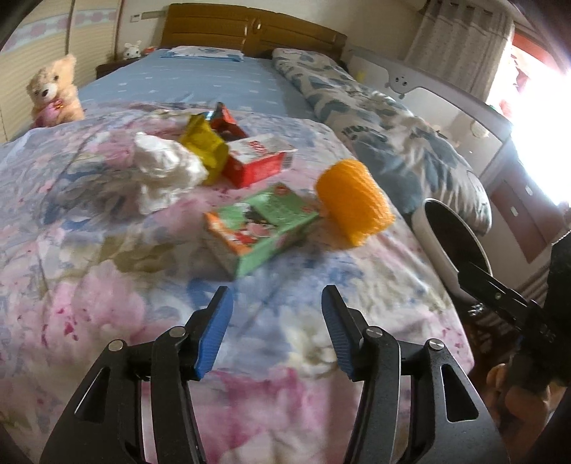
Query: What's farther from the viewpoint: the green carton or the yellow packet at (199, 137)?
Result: The yellow packet, it's more distant.
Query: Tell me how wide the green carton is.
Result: About 5.0 cm.
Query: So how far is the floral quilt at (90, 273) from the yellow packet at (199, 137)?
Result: Estimated: 15.5 cm.
